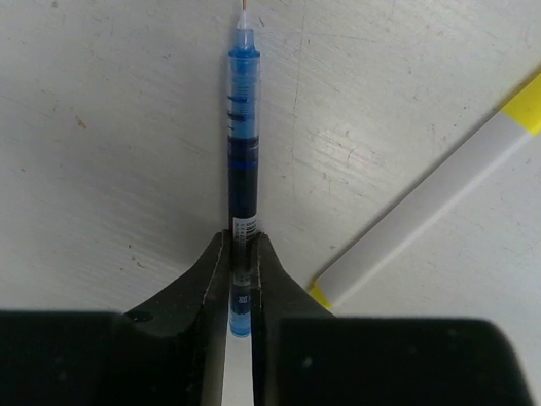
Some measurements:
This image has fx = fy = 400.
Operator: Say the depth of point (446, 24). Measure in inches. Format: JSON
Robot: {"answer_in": 4.4}
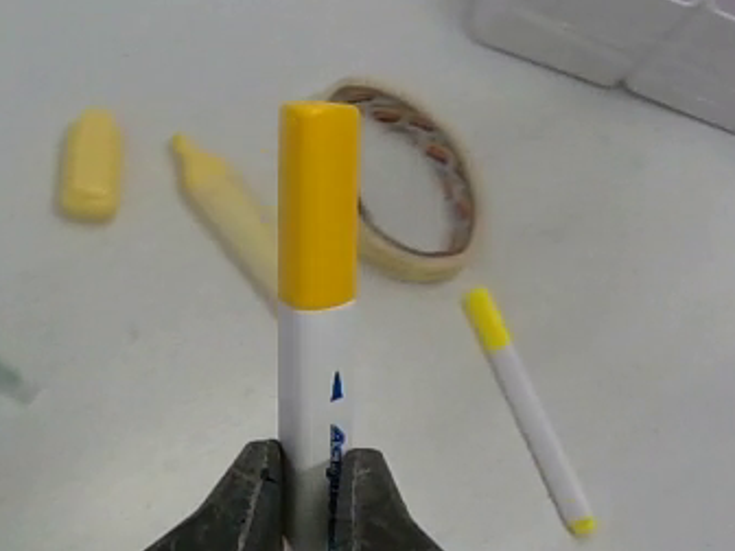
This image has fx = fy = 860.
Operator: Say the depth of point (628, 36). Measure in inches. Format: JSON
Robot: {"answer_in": 18.1}
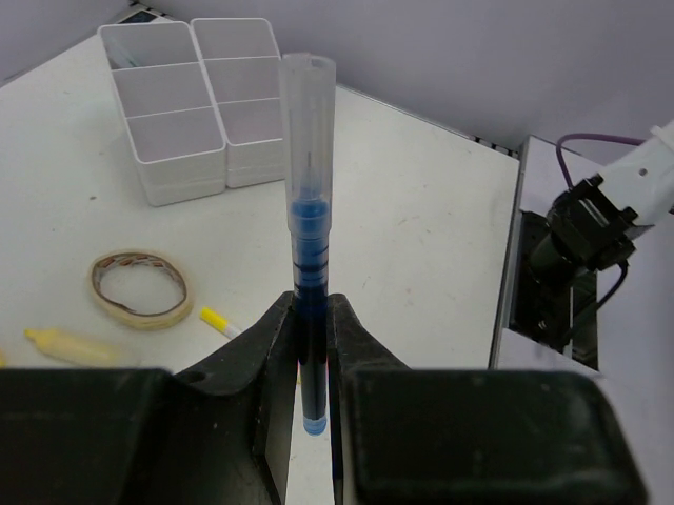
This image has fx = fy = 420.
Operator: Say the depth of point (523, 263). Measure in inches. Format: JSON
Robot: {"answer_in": 20.8}
